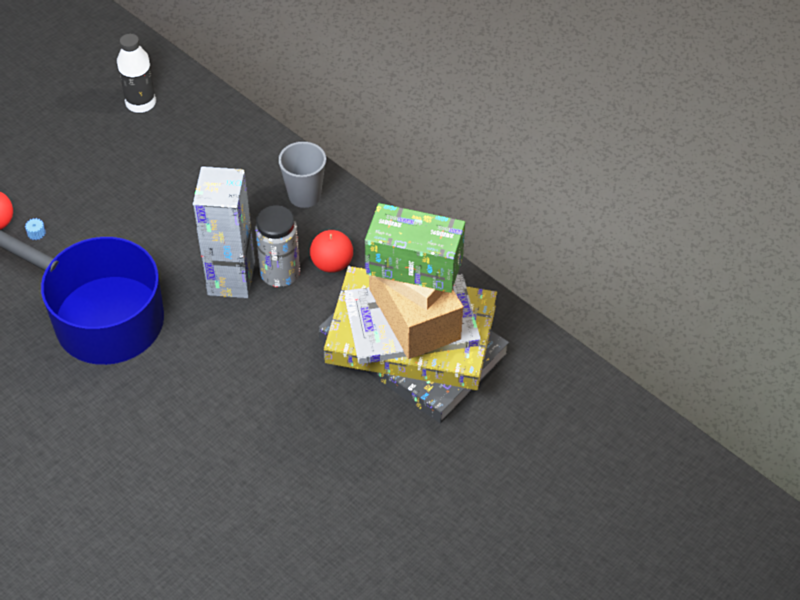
[INFO] nearer of the gear at (x=35, y=229) and the surface at (x=583, y=591): The surface at (x=583, y=591)
[INFO] distance from camera to the cup at (x=303, y=172): 239 centimeters
[INFO] farther from lens, the surface at (x=426, y=295) or the surface at (x=162, y=52): The surface at (x=162, y=52)
[INFO] lens-to-box at (x=414, y=247) distance: 199 centimeters
[INFO] the pot at (x=99, y=297) range from camera: 227 centimeters
[INFO] the surface at (x=561, y=54) depth from viewpoint: 354 centimeters
[INFO] Distance (the surface at (x=426, y=295), the box at (x=414, y=247)): 8 centimeters
[INFO] the surface at (x=227, y=283) camera distance: 225 centimeters
